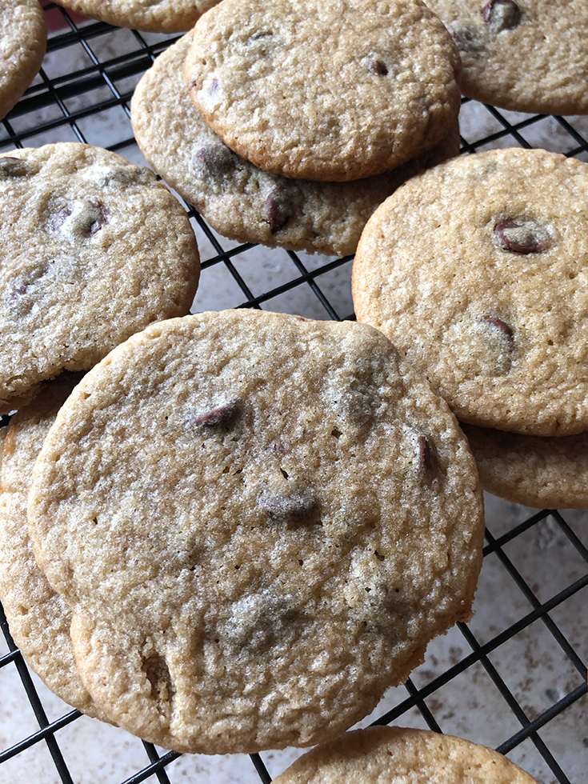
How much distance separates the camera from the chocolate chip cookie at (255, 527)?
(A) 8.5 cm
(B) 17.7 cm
(B) 17.7 cm

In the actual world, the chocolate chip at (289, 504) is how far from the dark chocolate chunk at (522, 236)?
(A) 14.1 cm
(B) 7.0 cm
(B) 7.0 cm

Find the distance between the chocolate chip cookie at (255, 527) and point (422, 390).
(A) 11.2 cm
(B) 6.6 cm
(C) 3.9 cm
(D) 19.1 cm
(C) 3.9 cm

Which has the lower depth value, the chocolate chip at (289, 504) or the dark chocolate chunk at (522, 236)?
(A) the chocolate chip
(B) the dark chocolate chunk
(A) the chocolate chip

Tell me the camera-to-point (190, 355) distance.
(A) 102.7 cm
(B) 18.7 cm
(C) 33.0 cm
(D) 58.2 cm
(B) 18.7 cm

